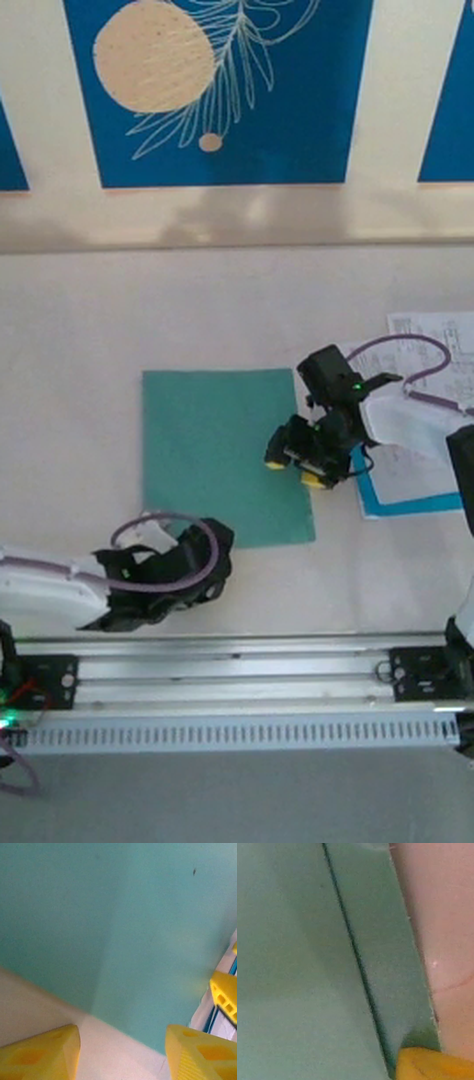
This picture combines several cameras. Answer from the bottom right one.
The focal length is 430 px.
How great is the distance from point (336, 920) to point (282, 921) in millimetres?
11

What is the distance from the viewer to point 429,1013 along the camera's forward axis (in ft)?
0.29

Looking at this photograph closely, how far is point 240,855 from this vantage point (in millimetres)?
79

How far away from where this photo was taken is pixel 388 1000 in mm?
88

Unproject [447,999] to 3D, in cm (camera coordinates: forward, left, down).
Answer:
(8.5, -1.7, 0.7)

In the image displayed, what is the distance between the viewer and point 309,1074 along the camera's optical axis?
10.7cm

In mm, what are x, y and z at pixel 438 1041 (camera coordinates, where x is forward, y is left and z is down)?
(91, -16, 15)

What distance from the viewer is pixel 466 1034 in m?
0.09

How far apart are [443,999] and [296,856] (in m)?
0.04

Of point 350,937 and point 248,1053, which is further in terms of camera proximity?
point 248,1053

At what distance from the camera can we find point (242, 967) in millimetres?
95

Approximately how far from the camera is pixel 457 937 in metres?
0.08

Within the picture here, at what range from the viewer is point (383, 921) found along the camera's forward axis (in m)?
0.08

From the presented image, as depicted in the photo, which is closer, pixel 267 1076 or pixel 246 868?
pixel 246 868

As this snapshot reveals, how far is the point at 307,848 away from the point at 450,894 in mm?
26

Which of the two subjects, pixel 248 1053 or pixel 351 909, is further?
pixel 248 1053

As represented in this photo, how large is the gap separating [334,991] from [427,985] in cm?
1.9

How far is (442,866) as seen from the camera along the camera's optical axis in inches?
2.82

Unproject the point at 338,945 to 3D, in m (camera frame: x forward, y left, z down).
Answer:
(0.085, 0.003, -0.003)

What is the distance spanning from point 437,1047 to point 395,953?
2.3 cm
